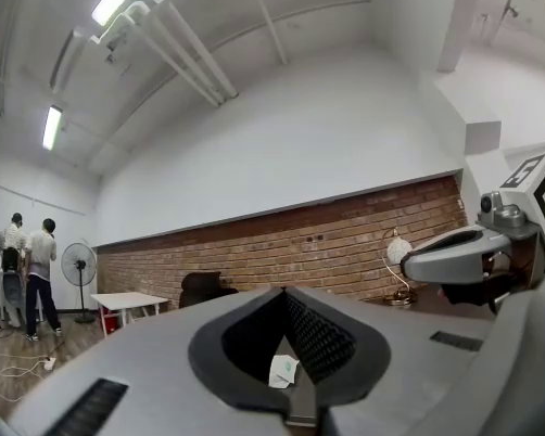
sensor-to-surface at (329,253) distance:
1043 millimetres
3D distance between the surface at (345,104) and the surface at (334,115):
144 millimetres
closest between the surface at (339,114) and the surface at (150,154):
the surface at (339,114)
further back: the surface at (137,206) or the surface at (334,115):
the surface at (137,206)
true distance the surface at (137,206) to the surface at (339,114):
2543 millimetres
